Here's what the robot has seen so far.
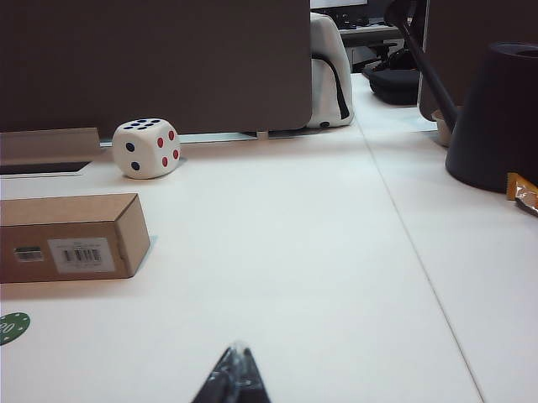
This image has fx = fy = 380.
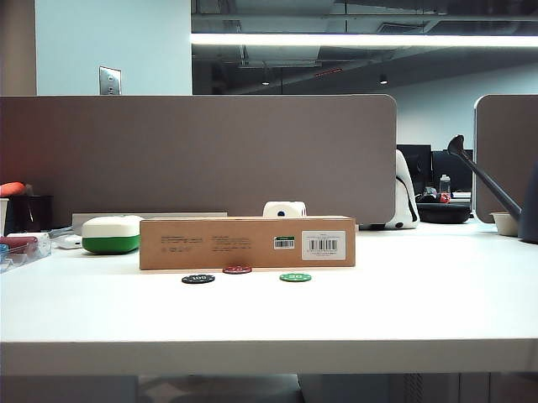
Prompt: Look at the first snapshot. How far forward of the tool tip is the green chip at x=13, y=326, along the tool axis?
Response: Approximately 163 mm

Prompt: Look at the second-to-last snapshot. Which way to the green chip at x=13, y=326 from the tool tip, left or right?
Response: Left

